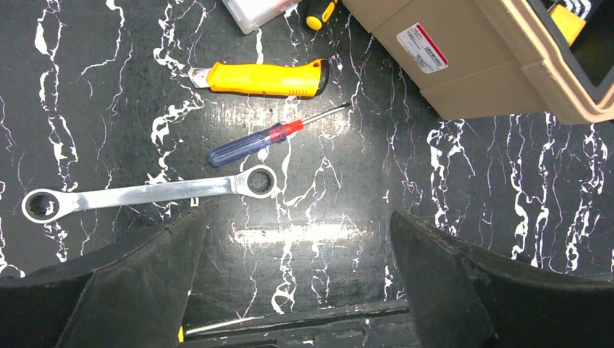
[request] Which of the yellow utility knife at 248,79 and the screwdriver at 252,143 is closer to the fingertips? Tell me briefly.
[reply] Closer one's the screwdriver.
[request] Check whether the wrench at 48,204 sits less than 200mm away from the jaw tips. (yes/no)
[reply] no
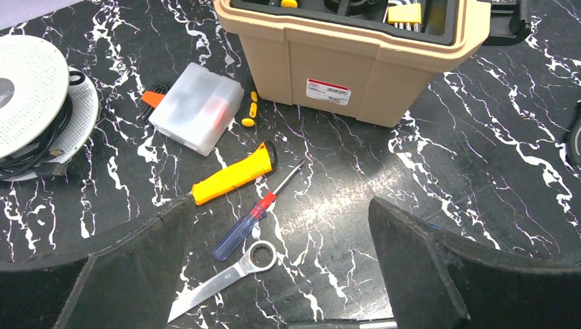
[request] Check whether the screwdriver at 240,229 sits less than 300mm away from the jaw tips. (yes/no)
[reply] yes
